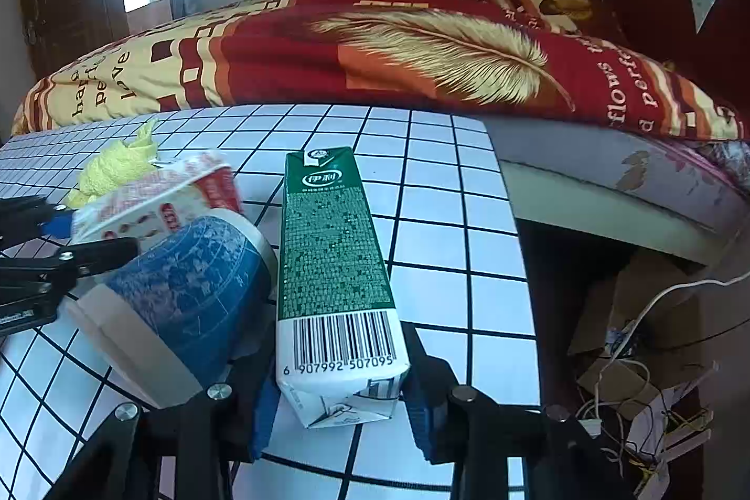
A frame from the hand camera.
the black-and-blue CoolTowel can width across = No black-and-blue CoolTowel can in view.
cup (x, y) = [184, 295]
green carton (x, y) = [331, 253]
